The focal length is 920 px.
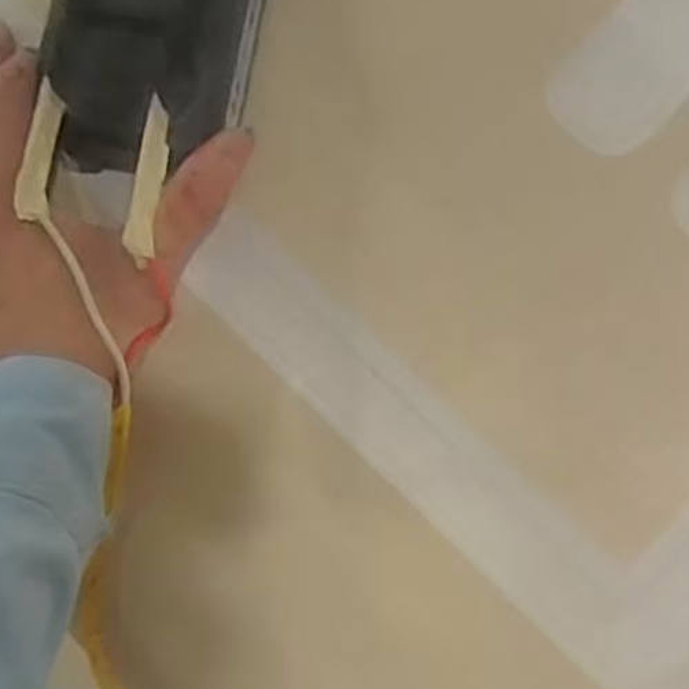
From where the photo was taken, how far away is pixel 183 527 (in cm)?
33.8

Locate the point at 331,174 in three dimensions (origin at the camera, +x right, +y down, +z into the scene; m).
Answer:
(-0.005, -0.067, 0.365)

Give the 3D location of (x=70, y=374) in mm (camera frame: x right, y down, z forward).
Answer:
(-92, 10, 312)

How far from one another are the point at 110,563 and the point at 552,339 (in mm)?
186

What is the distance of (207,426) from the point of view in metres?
0.34

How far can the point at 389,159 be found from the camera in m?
0.36

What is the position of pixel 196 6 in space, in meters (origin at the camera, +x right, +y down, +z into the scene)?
(-0.053, -0.121, 0.334)

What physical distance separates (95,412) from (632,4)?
253 millimetres

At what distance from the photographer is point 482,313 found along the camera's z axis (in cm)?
35.3

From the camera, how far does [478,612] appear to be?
13.32 inches

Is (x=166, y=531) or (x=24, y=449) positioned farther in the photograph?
(x=166, y=531)

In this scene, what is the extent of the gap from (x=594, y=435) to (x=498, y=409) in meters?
0.04

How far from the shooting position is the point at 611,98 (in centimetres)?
35.5

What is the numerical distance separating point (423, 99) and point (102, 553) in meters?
0.21

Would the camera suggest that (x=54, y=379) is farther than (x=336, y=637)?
No

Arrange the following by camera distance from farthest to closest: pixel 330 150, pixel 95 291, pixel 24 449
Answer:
pixel 330 150, pixel 95 291, pixel 24 449

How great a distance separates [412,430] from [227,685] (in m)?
0.12

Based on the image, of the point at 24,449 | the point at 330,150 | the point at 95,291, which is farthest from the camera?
the point at 330,150

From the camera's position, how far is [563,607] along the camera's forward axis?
332mm

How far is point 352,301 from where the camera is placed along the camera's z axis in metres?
0.36

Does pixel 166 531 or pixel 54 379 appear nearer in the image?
pixel 54 379

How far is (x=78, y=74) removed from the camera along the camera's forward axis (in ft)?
1.13

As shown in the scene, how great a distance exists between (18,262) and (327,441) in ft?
0.42
